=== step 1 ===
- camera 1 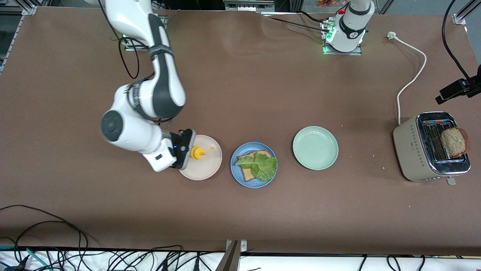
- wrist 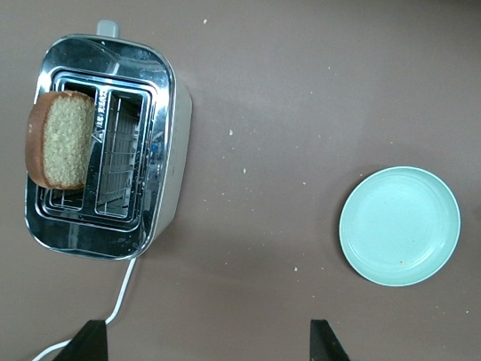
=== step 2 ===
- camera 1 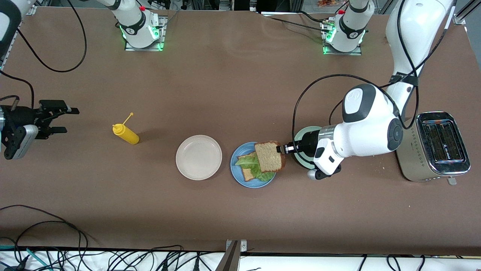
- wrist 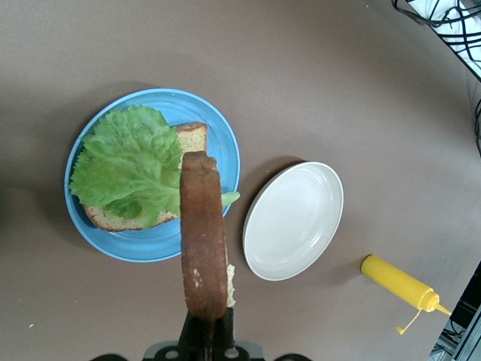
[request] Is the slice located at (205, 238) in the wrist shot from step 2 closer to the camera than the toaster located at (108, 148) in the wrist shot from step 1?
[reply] Yes.
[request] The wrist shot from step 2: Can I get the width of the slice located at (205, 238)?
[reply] 17 millimeters.
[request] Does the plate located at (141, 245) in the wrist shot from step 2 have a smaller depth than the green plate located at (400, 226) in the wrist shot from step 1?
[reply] Yes.
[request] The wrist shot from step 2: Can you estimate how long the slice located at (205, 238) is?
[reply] 81 millimeters.
